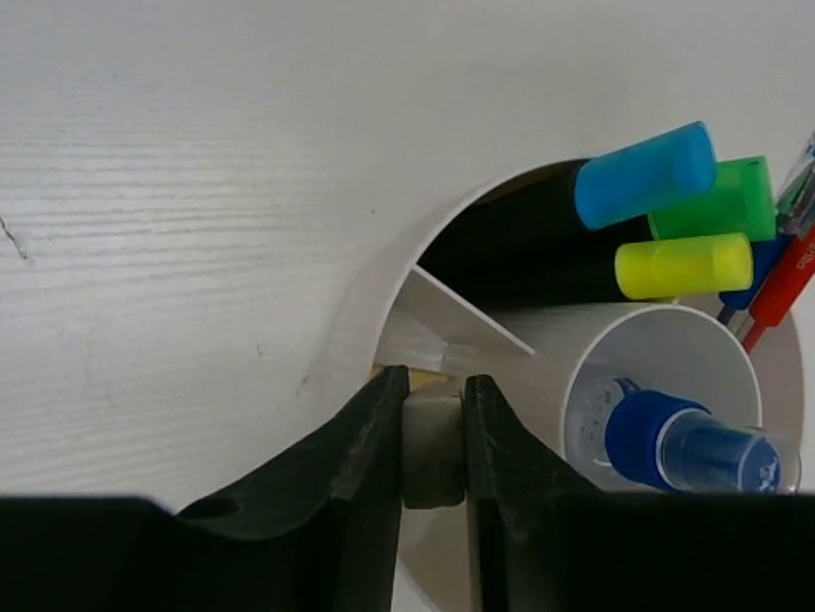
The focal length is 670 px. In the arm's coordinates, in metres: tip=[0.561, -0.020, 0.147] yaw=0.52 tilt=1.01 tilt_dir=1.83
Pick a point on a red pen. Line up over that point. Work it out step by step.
Red pen: pixel (805, 253)
Spot straight below the gripper: (331, 372)
Gap right in the picture ≈ 0.106 m
Gap up in the picture ≈ 0.035 m
Picture right, in the arm's axes = (cos(yaw), sin(yaw)) = (cos(0.52), sin(0.52)) = (0.868, 0.497)
Picture up, in the arm's axes = (-sin(yaw), cos(yaw)) = (-0.497, 0.868)
Move = gap right × picture right + gap up × picture up = 0.106 × (0.868, 0.497) + 0.035 × (-0.497, 0.868) = (0.075, 0.083) m
Target = tip + move = (0.561, -0.020) + (0.075, 0.083) = (0.636, 0.063) m
Distance to move = √(0.075² + 0.083²) = 0.112 m
Lined up to begin with (within 0.02 m)? 0.112 ≥ 0.02, so no
